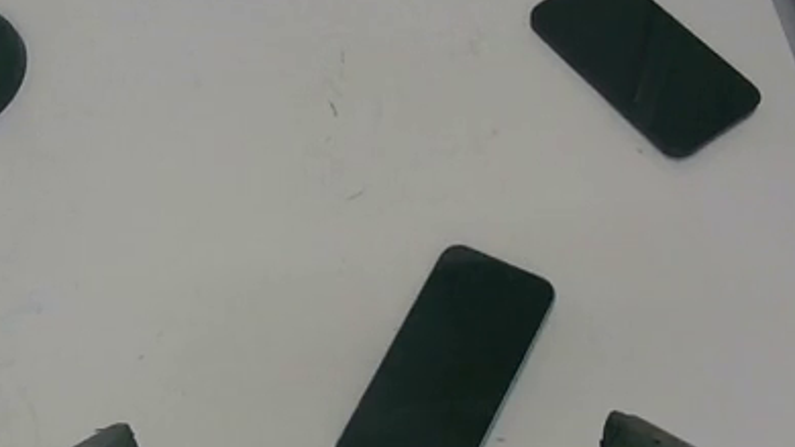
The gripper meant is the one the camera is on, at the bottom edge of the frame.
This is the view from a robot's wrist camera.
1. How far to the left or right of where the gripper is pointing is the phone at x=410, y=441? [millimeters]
right: 18
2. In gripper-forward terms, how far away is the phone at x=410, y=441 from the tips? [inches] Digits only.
5.7
